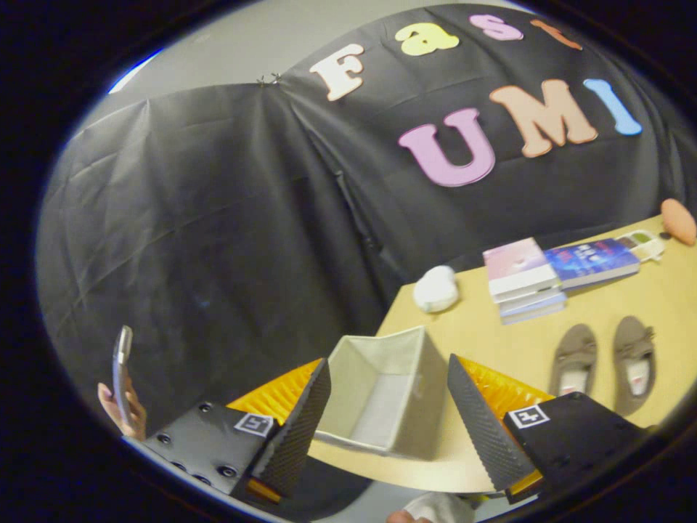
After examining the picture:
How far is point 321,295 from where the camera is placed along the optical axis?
2.521 feet

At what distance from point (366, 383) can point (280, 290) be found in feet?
1.283

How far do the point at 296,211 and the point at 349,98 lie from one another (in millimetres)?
600

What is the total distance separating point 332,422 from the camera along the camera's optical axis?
1.146 ft

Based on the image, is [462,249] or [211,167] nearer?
[211,167]

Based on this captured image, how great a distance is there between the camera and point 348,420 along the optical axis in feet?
1.218

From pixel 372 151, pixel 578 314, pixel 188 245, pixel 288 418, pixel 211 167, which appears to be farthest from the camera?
pixel 372 151

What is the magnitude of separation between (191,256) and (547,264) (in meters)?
0.871

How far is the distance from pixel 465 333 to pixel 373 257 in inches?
22.94

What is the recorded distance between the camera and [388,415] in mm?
363

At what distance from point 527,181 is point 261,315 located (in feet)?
3.200

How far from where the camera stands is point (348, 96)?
2.501ft

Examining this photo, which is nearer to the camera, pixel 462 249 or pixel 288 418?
pixel 288 418

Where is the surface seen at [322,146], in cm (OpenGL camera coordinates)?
(-13.1, 56.2, -91.0)

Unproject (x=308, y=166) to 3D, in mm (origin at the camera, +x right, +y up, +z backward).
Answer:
(-172, 426, -868)

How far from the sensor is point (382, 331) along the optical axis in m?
0.700

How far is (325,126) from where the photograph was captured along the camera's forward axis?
864 mm

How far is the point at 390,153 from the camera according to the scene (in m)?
0.823

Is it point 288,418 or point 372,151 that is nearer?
point 288,418

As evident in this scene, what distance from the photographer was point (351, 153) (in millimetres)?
886

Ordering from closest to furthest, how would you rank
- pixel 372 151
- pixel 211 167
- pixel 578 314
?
pixel 578 314
pixel 211 167
pixel 372 151

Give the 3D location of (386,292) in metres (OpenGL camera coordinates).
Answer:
(0.162, -0.152, -1.006)
